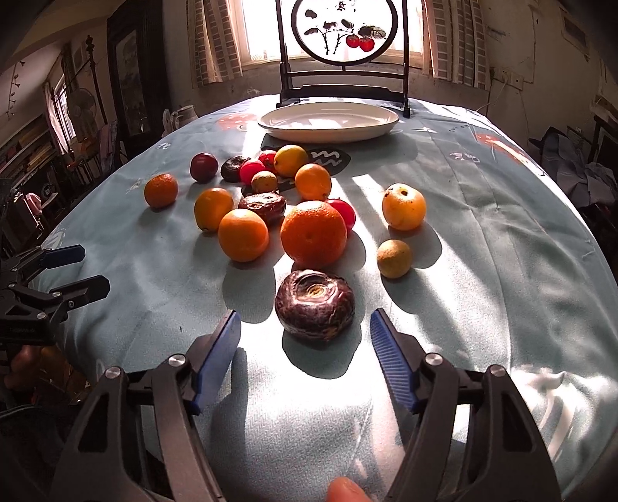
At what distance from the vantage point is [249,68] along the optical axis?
3.457 ft

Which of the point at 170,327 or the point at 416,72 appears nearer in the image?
the point at 170,327

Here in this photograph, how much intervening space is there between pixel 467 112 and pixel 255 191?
2.508 feet

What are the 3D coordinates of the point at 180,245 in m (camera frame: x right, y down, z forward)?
(-0.118, -0.006, 0.201)

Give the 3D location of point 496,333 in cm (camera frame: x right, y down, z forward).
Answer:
(12.0, 5.2, 10.7)

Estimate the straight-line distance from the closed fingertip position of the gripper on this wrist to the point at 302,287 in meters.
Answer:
0.017

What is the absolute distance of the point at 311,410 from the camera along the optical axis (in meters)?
0.088

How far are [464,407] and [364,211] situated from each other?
0.583ft

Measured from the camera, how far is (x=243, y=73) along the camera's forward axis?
108.1 cm

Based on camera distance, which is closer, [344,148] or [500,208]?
[500,208]

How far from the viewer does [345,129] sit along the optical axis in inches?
11.39

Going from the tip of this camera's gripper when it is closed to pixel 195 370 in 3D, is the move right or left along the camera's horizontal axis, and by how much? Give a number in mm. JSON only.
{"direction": "left", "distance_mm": 39}

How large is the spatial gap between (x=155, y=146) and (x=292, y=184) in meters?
0.442

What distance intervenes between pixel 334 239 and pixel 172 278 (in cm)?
13.2

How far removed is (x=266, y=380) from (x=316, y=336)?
3.4 centimetres

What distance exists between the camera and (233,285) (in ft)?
0.537

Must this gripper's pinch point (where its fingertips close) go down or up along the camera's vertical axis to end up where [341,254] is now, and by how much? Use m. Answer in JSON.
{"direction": "up", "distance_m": 0.035}

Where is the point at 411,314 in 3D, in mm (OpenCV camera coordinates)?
(64, 38, 131)

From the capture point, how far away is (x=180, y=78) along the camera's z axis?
1150mm

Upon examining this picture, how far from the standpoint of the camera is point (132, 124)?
50.45 inches

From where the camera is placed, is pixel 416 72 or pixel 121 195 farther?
pixel 416 72

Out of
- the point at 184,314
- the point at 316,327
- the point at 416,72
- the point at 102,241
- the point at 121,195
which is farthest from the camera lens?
the point at 416,72

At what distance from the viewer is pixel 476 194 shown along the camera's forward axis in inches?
8.34

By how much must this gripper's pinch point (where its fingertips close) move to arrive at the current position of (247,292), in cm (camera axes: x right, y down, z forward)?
(-4.1, -0.9, 2.9)

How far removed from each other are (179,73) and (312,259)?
1.804m

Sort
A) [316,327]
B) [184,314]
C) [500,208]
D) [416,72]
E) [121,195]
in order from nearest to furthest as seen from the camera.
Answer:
1. [316,327]
2. [184,314]
3. [500,208]
4. [121,195]
5. [416,72]

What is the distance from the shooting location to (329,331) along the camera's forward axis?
4.47 inches
